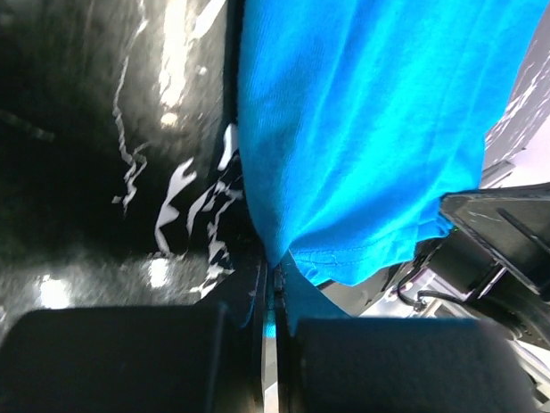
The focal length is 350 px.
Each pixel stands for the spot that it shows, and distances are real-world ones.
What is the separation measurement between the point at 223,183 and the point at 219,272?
4.6cm

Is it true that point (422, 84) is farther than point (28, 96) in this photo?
Yes

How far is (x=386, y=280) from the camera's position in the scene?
0.372 meters

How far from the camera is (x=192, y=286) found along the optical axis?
13.5 centimetres

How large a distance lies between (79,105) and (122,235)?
0.039m

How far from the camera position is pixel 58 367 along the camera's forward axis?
30 millimetres

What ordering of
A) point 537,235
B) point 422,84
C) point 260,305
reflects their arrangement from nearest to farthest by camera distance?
point 260,305, point 422,84, point 537,235

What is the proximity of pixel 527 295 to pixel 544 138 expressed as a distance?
0.359 metres

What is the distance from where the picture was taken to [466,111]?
0.192m

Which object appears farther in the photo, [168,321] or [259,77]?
[259,77]

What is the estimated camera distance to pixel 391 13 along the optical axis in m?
0.112

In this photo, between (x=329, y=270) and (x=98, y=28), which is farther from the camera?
(x=329, y=270)

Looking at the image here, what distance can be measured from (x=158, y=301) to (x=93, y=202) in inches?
2.13

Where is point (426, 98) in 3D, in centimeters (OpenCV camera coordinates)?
(7.2, -5.1, 16.3)

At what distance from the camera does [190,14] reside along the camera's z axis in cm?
7.3

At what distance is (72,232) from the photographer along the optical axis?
8.4 centimetres

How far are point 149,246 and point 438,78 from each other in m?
0.146

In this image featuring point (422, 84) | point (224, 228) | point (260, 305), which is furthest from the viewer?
point (422, 84)

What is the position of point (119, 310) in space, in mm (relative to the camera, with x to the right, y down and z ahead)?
(-15, 10, 33)

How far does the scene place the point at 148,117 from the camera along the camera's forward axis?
3.15 inches

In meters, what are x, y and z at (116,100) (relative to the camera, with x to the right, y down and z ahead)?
(-0.033, -0.022, 0.073)

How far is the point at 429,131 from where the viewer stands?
18.1 centimetres

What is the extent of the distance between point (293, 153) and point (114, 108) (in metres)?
0.055
